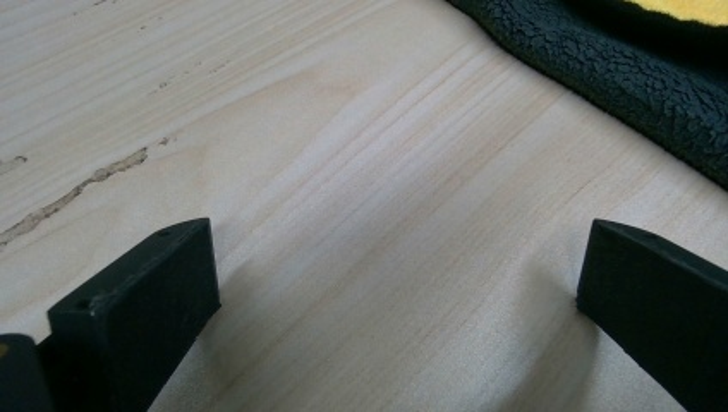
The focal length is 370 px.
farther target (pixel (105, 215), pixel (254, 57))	Pixel (254, 57)
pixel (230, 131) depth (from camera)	4.8 inches
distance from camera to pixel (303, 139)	4.7 inches
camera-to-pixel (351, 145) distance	4.7 inches
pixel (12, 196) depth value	4.4 inches
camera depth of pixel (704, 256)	4.0 inches
